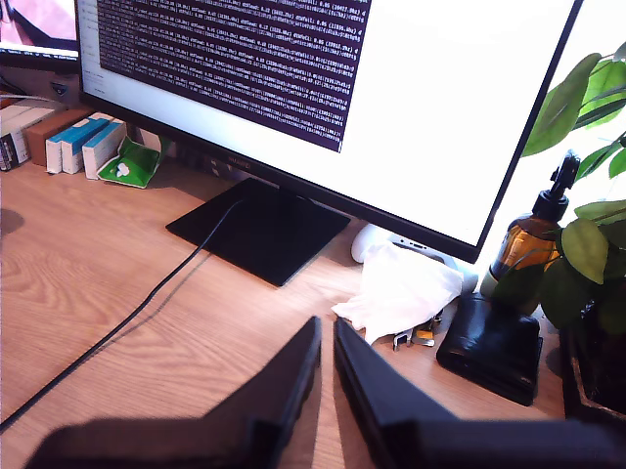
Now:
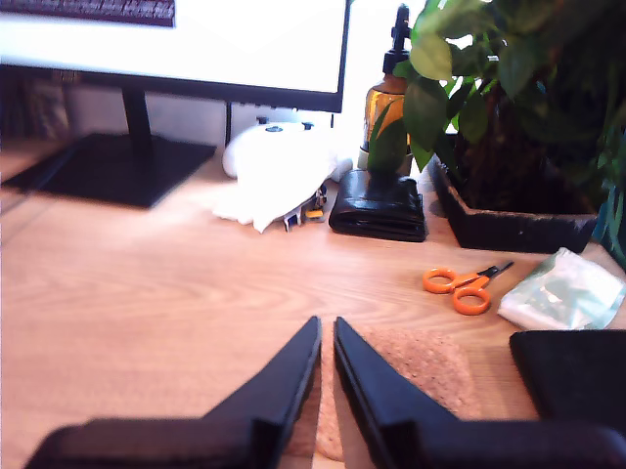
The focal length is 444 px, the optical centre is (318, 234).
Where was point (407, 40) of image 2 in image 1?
[568, 191]
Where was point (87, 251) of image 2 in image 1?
[222, 324]
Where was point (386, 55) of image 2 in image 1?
[540, 197]
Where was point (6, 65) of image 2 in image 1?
[197, 136]
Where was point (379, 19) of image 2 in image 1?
[544, 157]
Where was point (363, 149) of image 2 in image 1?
[492, 273]
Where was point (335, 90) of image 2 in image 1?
[474, 243]
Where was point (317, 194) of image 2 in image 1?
[432, 320]
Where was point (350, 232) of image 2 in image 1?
[456, 369]
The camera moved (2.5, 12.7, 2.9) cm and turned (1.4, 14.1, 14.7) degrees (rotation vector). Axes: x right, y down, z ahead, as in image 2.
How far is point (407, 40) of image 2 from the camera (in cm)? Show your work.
In image 1: (568, 191)
Lens distortion: small
Without the rotation = (568, 191) rotated by (-1.4, -14.1, -14.7) degrees = (425, 162)
Shift in y = 162 − 40 = 122 px
Pixels from centre = 162 − 234 = -72 px
Depth = (focal length × move down − pixels from centre × move ahead) / shift = (444 × 12.7 − (-72) × 2.9) / 122 = (5638.8 − (-208.8)) / 122 = 5847.6 / 122 = 47.9 cm
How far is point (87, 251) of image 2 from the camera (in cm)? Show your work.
In image 1: (222, 324)
Lens distortion: small
Without the rotation = (222, 324) rotated by (-1.4, -14.1, -14.7) degrees = (130, 381)
Shift in y = 381 − 251 = 130 px
Pixels from centre = 381 − 234 = 147 px
Depth = (focal length × move down − pixels from centre × move ahead) / shift = (444 × 12.7 − 147 × 2.9) / 130 = (5638.8 − 426.3) / 130 = 5212.5 / 130 = 40.1 cm
